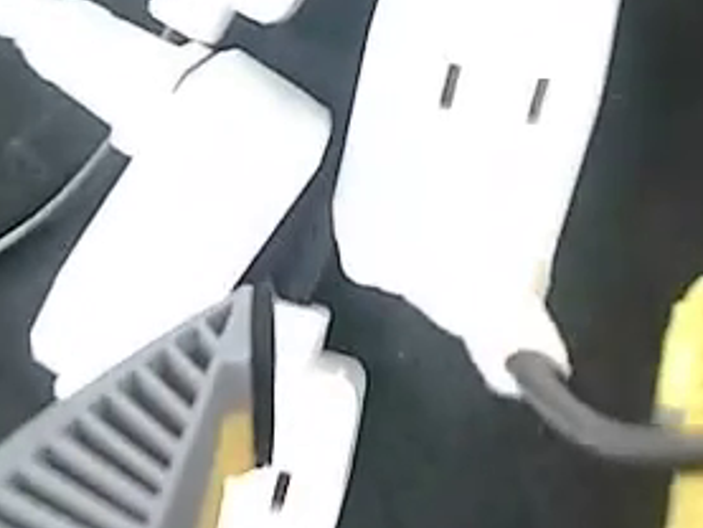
How far away from the viewer does the spot at pixel (72, 460) sit in m? Reply in plain English.
=> Looks like 0.10 metres.
what depth is the spot at pixel (427, 496) at
[m] Reply in plain English.
=> That's 0.19 metres.
Please tell me the depth of the spot at pixel (315, 59) as seen from the camera. [m] Reply in plain English.
=> 0.17 metres or so.
Based on this photo, what's the distance between the spot at pixel (72, 460) and the spot at pixel (427, 496) in m? Reply in plain English.
=> About 0.09 metres apart.
Please determine how far apart the spot at pixel (458, 265) and the spot at pixel (216, 133) are. [m] Reply in plain English.
=> About 0.04 metres.
Next, the distance between the spot at pixel (315, 59) and the spot at pixel (361, 402). [m] Reply in plain English.
=> Approximately 0.05 metres.
How far from the camera would you say the spot at pixel (458, 265) is in m? Reply in plain English.
=> About 0.13 metres.
Which is more close to camera, the spot at pixel (216, 133) or the spot at pixel (361, 402)? Reply in plain English.
=> That would be the spot at pixel (216, 133).
